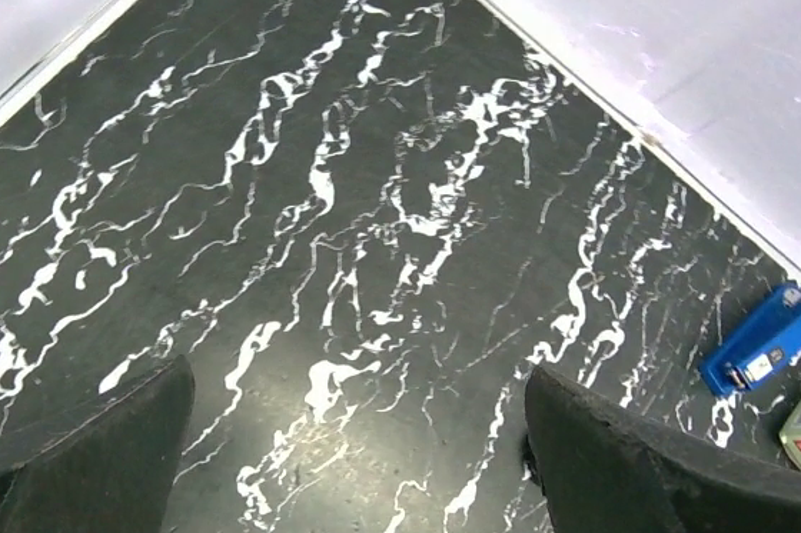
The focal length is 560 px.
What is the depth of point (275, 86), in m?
0.405
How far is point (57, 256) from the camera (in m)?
0.338
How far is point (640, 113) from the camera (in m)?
0.509
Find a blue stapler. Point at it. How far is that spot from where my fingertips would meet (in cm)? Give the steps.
Where the fingertips would meet: pixel (356, 372), depth ≈ 14.9 cm
Blue stapler: pixel (763, 353), depth ≈ 45.0 cm
Forward = object depth - fingertip depth = 45.0 - 14.9 = 30.1 cm
Right of the fingertips ≈ 32.7 cm
Down from the fingertips ≈ 2.4 cm
Straight-line distance = sqrt(forward^2 + right^2 + down^2) = sqrt(30.1^2 + 32.7^2 + 2.4^2) = 44.5 cm
